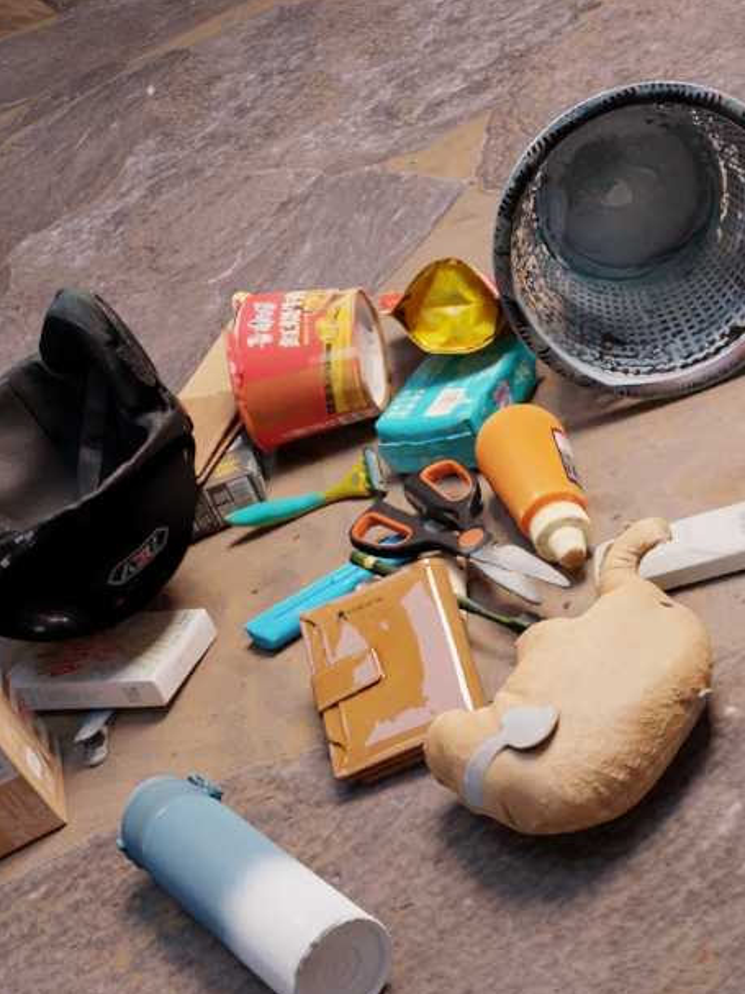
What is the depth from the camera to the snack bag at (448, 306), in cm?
124.2
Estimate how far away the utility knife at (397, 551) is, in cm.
110.1
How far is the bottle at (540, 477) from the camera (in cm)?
104.5
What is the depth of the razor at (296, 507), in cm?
120.0
